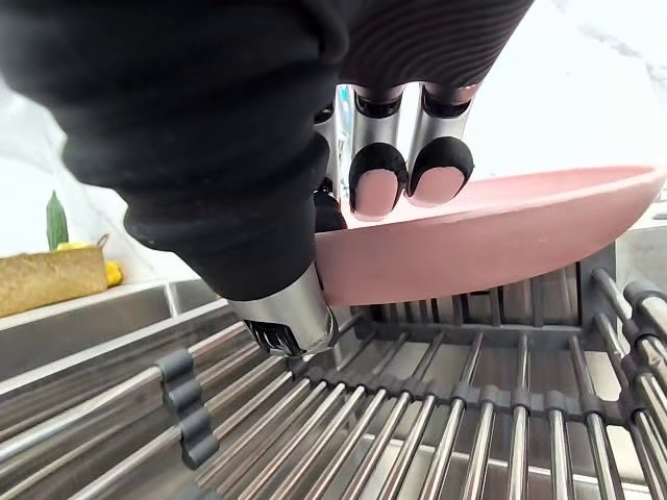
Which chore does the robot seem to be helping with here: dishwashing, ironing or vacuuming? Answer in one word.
Dishwashing
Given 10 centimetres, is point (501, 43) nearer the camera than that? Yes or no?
yes
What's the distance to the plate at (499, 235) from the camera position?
7.9 centimetres
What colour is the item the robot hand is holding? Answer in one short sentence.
The item in the robot hand is pink.
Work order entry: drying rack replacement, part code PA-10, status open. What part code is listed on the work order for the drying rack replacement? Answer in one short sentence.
The part code listed is PA-10.
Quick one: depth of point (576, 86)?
31.5 centimetres
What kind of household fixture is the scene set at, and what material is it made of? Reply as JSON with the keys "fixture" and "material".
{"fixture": "sink", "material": "metal"}
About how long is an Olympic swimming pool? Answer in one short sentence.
An Olympic swimming pool is 50 metres long.
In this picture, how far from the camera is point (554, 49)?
32.0 centimetres
